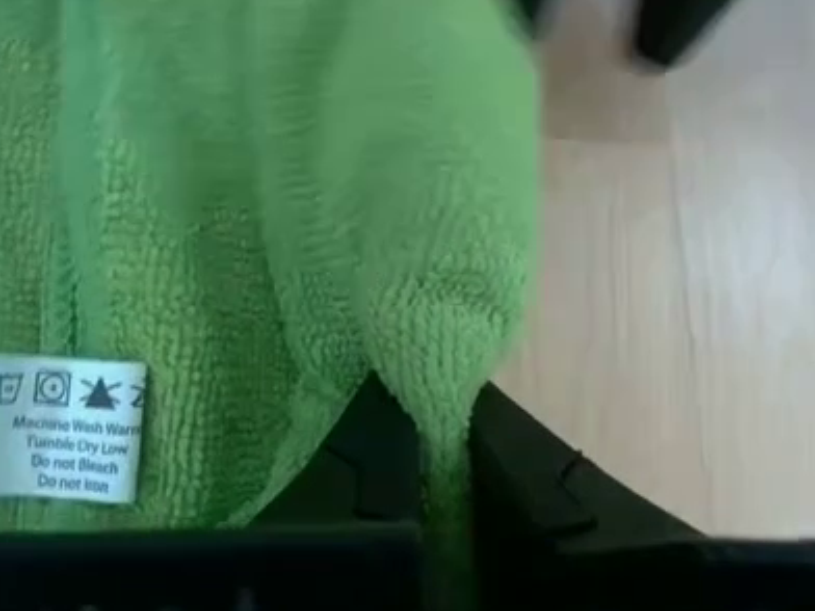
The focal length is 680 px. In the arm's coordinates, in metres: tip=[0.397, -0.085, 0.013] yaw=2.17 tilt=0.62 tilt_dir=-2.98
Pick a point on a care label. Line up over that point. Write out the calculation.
Care label: at (57, 429)
Spot straight below the gripper: (390, 407)
Error right in the picture ≈ -0.058 m
Error up in the picture ≈ -0.004 m
Picture right, in the arm's axes = (cos(yaw), sin(yaw)) = (cos(2.17), sin(2.17)) = (-0.564, 0.826)
Picture up, in the arm's axes = (-sin(yaw), cos(yaw)) = (-0.826, -0.564)
Move = error right × picture right + error up × picture up = -0.058 × (-0.564, 0.826) + (-0.004) × (-0.826, -0.564) = (0.036, -0.046) m
Target = tip + move = (0.397, -0.085) + (0.036, -0.046) = (0.433, -0.131) m
Length of the move = √(0.036² + (-0.046)²) = 0.058 m
Lined up before moving (within 0.02 m)? 0.058 ≥ 0.02, so no
